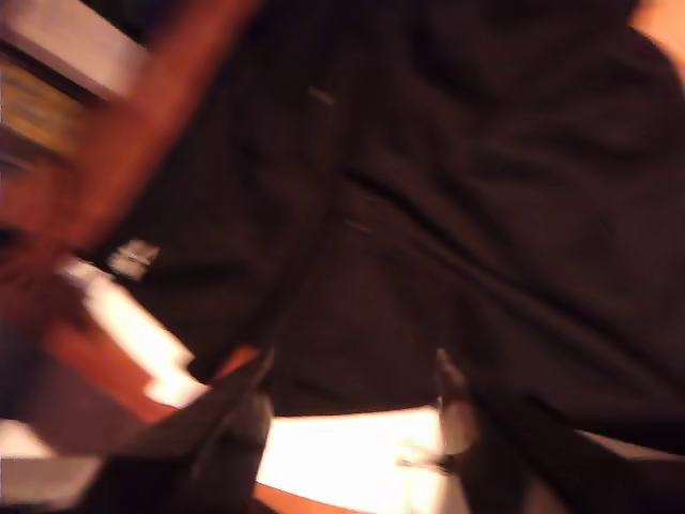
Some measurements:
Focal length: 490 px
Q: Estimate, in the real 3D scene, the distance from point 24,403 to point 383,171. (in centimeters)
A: 51.7cm.
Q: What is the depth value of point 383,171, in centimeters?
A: 38.5cm.
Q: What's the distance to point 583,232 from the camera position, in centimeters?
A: 28.1cm.
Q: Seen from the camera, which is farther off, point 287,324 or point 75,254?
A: Point 75,254.
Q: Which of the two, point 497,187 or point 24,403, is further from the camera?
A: Point 24,403.
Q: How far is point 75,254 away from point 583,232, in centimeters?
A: 62.5cm.
